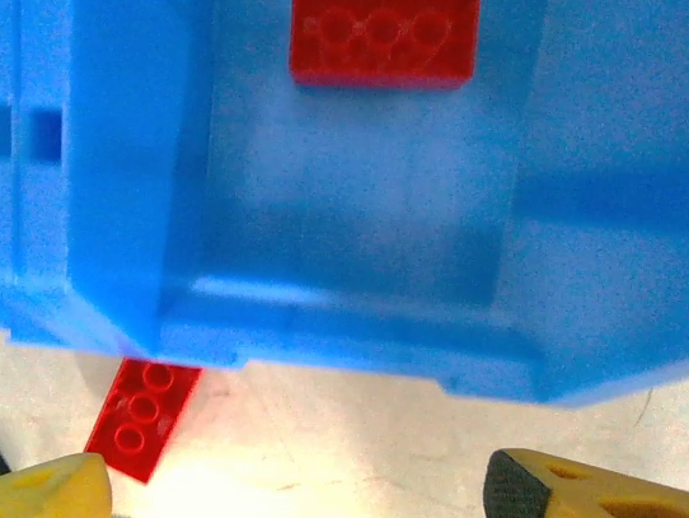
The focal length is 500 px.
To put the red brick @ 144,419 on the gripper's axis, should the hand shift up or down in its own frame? You'd move down.
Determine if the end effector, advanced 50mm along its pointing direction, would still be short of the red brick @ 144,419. yep
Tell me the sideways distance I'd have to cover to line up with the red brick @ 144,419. Looks like 6cm left.
